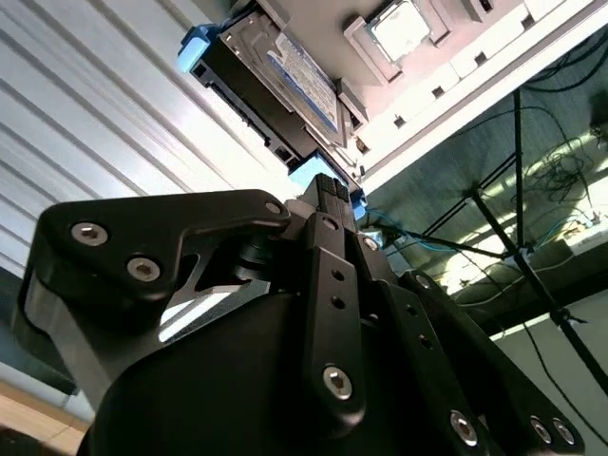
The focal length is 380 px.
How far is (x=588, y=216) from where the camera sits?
1.349 m

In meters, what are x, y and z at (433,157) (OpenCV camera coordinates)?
(0.431, -0.228, 1.236)

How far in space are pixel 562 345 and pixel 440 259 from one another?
0.634m

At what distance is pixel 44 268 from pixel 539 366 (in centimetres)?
188.1

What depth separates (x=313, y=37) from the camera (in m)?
0.292

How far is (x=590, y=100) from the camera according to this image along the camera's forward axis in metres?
1.122

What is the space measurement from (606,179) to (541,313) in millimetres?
629

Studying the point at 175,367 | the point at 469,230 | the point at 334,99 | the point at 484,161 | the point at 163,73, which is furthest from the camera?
the point at 469,230

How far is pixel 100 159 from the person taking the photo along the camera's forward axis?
0.367 metres

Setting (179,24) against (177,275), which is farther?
(179,24)

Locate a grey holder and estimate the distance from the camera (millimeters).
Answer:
[371, 52], 290 millimeters

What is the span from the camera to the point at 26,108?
0.341 metres

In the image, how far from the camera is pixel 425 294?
114mm

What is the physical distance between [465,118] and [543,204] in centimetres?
122.4

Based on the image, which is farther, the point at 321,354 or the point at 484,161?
the point at 484,161

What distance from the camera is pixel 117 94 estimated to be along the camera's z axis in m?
0.331

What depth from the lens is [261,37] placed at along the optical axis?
20.8 cm

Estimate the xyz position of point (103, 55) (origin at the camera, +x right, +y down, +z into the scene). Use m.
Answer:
(-0.168, -0.144, 0.313)

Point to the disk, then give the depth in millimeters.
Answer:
[304,77], 233 millimeters
